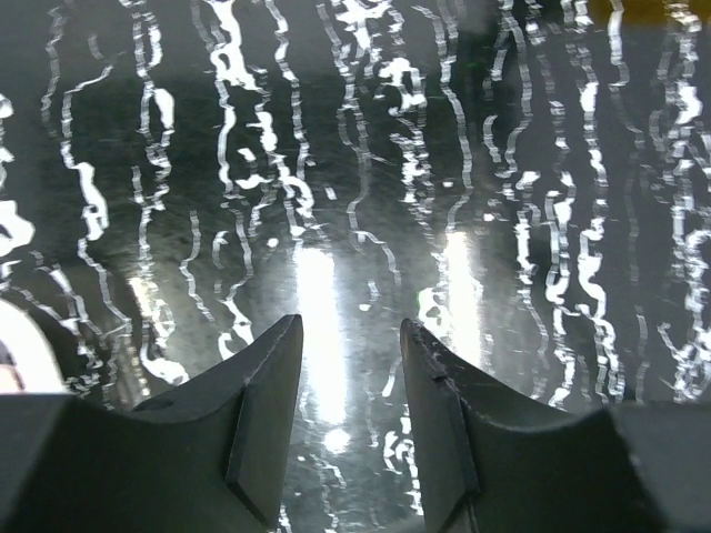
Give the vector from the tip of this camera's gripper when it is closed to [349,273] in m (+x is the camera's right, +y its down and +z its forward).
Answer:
(-0.004, -0.017, 0.200)

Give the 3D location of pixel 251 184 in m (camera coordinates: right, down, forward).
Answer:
(-0.079, -0.064, 0.324)

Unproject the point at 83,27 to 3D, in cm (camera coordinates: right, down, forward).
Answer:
(-18.3, -16.3, 28.6)

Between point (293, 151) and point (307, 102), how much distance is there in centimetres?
3.9

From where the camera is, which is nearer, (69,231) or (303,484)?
(69,231)

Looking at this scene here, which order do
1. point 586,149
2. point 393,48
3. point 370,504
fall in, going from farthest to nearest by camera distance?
point 586,149 → point 370,504 → point 393,48

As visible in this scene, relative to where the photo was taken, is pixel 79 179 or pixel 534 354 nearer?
pixel 79 179

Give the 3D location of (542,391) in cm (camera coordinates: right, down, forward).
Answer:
(17.7, 11.6, 41.1)

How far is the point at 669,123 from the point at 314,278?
0.391 metres

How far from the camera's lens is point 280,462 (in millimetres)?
103

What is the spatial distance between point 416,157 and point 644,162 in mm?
247

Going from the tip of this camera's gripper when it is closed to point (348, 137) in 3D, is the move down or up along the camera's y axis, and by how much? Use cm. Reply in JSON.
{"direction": "up", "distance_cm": 12.5}

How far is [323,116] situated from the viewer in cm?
33.5

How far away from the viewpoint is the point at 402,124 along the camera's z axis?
353 mm

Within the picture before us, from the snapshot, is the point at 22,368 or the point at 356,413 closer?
the point at 22,368

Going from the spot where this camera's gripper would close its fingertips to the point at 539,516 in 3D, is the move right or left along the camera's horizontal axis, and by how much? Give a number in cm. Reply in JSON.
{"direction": "right", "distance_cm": 2.0}

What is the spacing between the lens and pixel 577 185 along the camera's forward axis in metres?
0.405

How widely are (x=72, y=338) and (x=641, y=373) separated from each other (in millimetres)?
518

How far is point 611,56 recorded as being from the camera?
1.332 ft

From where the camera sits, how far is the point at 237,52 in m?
0.314

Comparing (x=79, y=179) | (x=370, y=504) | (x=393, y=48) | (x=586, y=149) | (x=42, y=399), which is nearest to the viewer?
(x=42, y=399)

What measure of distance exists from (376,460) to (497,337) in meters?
0.152

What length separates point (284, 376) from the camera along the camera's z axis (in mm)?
105

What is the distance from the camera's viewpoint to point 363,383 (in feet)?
1.182

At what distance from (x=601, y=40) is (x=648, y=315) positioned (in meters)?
0.275

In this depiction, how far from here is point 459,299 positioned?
1.245ft

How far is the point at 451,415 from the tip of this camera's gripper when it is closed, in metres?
0.082
